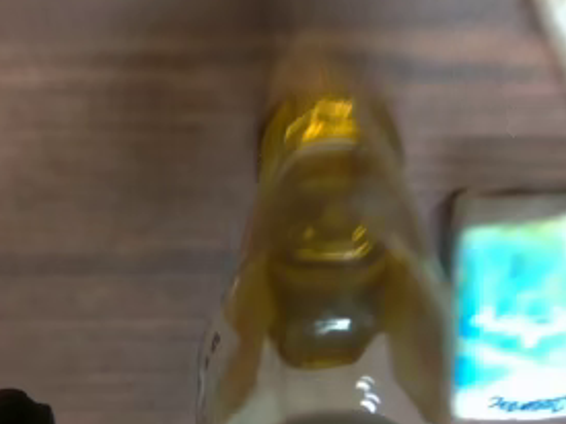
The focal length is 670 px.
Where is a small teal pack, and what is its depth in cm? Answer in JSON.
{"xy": [540, 243], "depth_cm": 19.8}
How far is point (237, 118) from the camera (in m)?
0.216
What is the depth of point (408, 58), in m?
0.209
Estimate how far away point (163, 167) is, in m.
0.222
